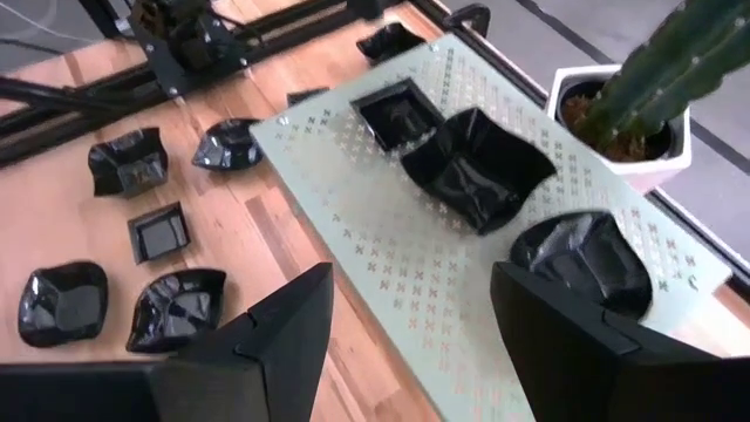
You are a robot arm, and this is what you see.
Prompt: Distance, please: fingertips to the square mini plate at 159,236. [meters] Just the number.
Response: 0.423

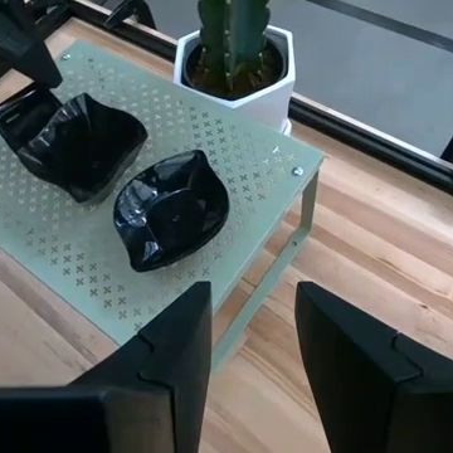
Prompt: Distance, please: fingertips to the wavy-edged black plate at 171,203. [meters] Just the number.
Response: 0.223

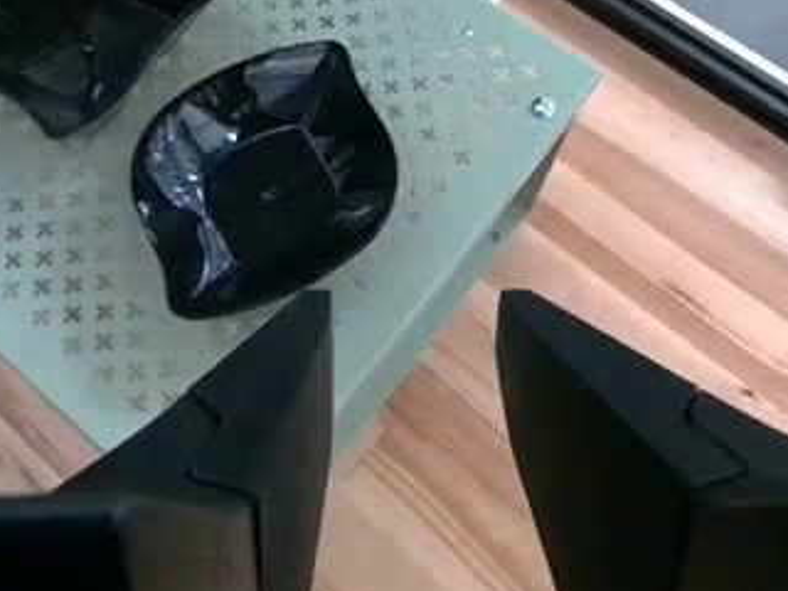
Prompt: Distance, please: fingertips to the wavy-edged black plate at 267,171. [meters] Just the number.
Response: 0.171

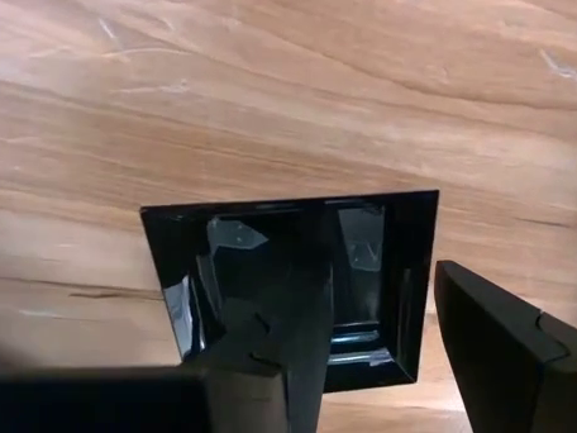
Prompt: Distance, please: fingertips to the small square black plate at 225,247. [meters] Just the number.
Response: 0.044

